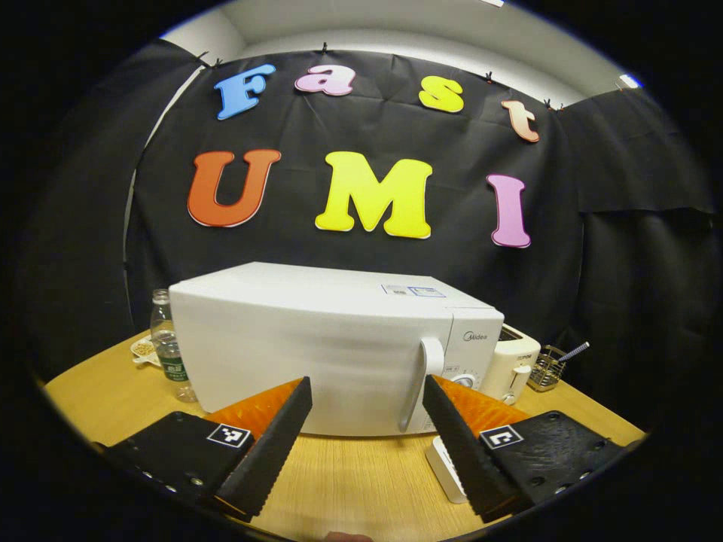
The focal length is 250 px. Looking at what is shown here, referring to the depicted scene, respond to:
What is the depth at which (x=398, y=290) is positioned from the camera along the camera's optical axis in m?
0.340

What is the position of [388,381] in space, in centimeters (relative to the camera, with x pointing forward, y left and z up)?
(25.2, -3.0, -14.6)

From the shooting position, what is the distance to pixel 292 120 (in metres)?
0.663

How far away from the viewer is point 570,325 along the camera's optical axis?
28.26 inches

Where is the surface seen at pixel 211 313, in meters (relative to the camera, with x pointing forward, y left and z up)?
(0.225, 0.167, -0.052)

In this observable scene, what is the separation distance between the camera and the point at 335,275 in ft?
1.425

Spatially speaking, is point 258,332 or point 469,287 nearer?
point 258,332

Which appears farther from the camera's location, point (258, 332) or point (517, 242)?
point (517, 242)

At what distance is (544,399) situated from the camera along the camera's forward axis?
345mm

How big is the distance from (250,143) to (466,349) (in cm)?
87.9

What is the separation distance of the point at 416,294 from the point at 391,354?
113mm

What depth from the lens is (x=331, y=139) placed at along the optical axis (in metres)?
0.692

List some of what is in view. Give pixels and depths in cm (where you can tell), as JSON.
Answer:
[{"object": "white rectangular dish", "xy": [442, 468]}, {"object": "white toaster", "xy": [511, 361], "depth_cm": 31.5}, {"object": "white microwave", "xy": [315, 346], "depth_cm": 23.8}, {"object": "plastic bottle", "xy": [169, 354]}]

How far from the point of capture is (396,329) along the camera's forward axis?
0.240 metres

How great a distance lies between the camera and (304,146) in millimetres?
679

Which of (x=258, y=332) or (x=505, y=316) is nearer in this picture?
(x=258, y=332)

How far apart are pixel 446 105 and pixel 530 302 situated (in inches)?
37.74

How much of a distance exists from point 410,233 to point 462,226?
0.174 meters
